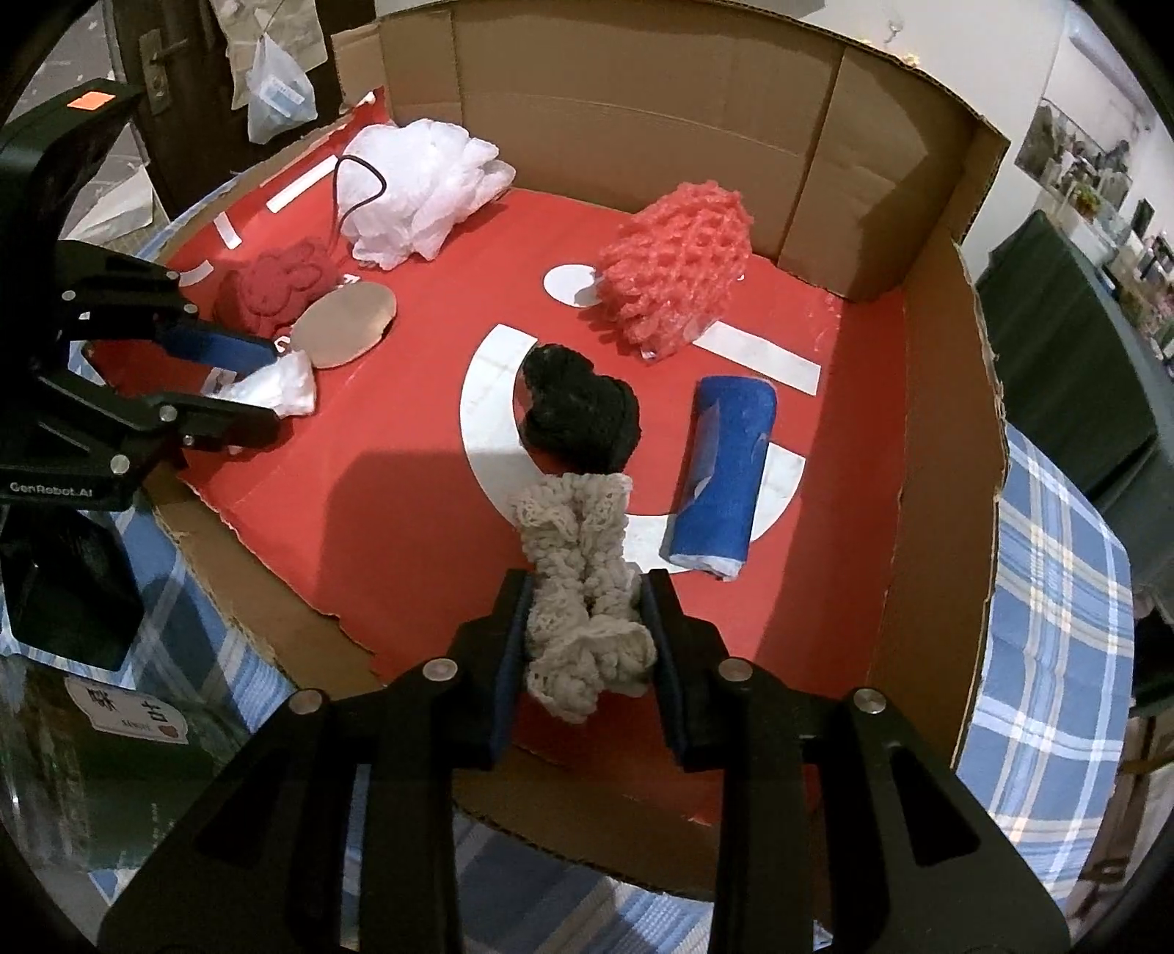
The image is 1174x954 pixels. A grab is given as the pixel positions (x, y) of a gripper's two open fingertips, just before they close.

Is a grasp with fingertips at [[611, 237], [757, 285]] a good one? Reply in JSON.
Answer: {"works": true}

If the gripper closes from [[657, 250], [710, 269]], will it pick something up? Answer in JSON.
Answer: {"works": false, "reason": "too_narrow"}

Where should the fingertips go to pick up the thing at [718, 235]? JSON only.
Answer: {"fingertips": [[616, 222], [745, 324]]}

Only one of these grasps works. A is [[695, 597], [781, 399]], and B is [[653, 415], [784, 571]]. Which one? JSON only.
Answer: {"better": "A", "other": "blocked"}

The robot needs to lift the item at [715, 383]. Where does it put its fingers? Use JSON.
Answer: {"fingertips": [[699, 371], [708, 600]]}

